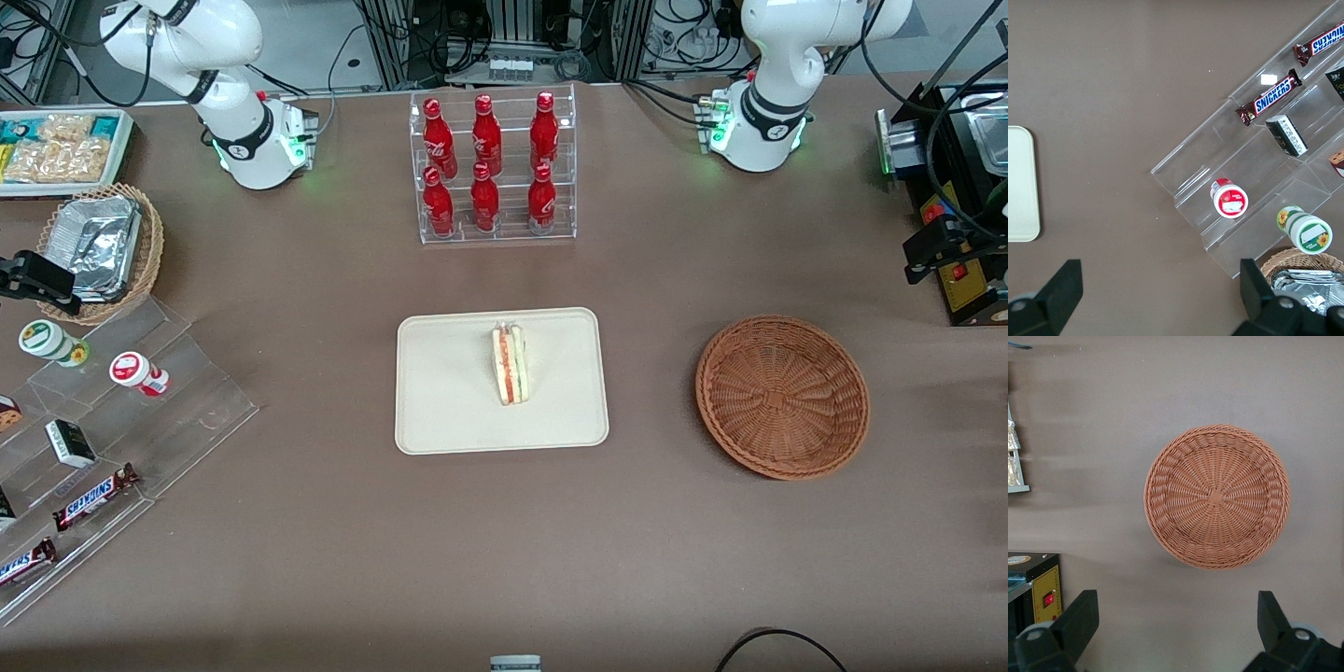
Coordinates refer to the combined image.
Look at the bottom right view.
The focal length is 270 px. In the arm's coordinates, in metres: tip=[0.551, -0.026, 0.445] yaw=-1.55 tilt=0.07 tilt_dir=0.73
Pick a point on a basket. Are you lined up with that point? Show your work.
Basket: at (1217, 495)
Going straight down, the gripper lands at: (1203, 509)
Offset right in the picture ≈ 0.030 m
Offset up in the picture ≈ 0.031 m
Picture right, in the arm's axes = (cos(yaw), sin(yaw)) = (cos(-1.55), sin(-1.55)) = (0.021, -1.000)
Picture up, in the arm's axes = (-sin(yaw), cos(yaw)) = (1.000, 0.021)
Move = offset right * picture right + offset up * picture up = 0.030 * (0.021, -1.000) + 0.031 * (1.000, 0.021) = (0.032, -0.029) m
New position = tip + move = (0.551, -0.026) + (0.032, -0.029) = (0.583, -0.055) m
Distance to move = sqrt(0.032^2 + (-0.029)^2) = 0.043 m
Lined up (within 0.02 m)? 0.043 >= 0.02, so no
